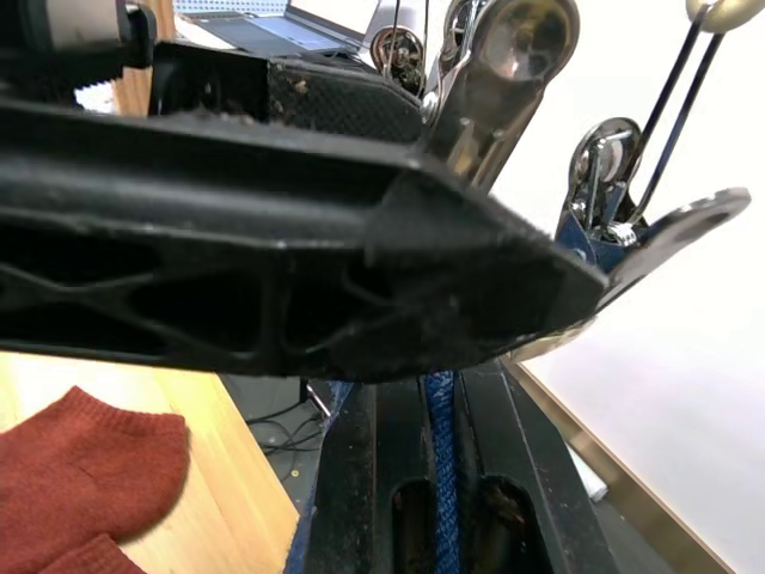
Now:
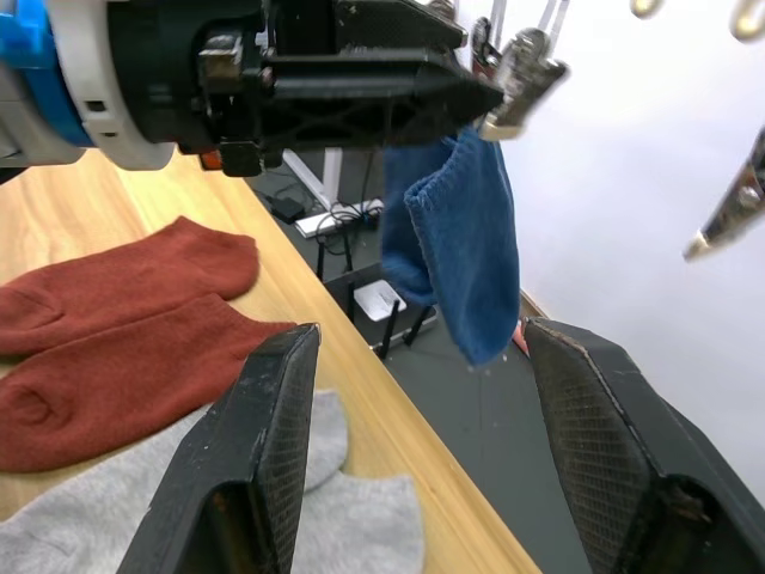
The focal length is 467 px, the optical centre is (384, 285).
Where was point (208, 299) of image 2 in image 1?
[91, 550]
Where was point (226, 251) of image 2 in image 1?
[137, 444]
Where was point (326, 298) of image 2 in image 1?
[288, 518]
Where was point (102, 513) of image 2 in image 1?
out of view
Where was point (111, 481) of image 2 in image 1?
out of view
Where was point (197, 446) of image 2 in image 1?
on the gripper
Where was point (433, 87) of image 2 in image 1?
moved
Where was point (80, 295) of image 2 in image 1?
out of view
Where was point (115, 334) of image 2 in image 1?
out of view
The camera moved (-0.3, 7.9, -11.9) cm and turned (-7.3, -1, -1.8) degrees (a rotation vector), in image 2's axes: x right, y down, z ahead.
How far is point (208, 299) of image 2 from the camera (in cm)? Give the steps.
In image 1: (91, 550)
Lens distortion: small
Corrected for the turn = (91, 550) rotated by (7.3, 1, 1.8) degrees = (112, 466)
Shift in y = 466 − 299 = 167 px
Pixels from centre = 466 − 285 = 181 px
Depth = (focal length × move down − pixels from centre × move ahead) ÷ shift = (467 × 7.9 − 181 × (-11.9)) ÷ 167 = (3689.3 − (-2153.9)) ÷ 167 = 5843.2 ÷ 167 = 35.0 cm
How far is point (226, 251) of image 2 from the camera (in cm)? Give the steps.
In image 1: (137, 444)
Lens distortion: small
Corrected for the turn = (137, 444) rotated by (7.3, 1, 1.8) degrees = (151, 372)
Shift in y = 372 − 251 = 121 px
Pixels from centre = 372 − 285 = 87 px
Depth = (focal length × move down − pixels from centre × move ahead) ÷ shift = (467 × 7.9 − 87 × (-11.9)) ÷ 121 = (3689.3 − (-1035.3)) ÷ 121 = 4724.6 ÷ 121 = 39.0 cm
